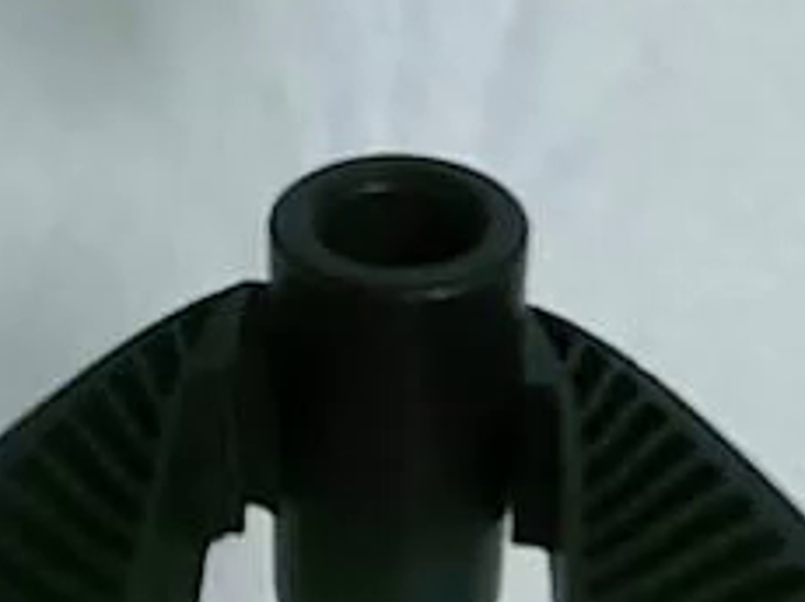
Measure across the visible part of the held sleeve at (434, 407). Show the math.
True span: about 2.1 cm
Edges: (268, 413), (531, 405)
Span in the image = sqrt((531 - 268)^2 + (413 - 405)^2) = 263 px
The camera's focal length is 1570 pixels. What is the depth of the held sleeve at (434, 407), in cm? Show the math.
Distance = focal length * true span / span in the image = 1570 * 2.1 / 263 = 12.5 cm
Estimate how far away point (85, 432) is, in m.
0.113
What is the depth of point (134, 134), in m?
0.174
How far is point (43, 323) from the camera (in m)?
0.179
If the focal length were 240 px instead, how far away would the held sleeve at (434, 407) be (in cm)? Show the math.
Distance = focal length * true span / span in the image = 240 * 2.1 / 263 = 1.9 cm
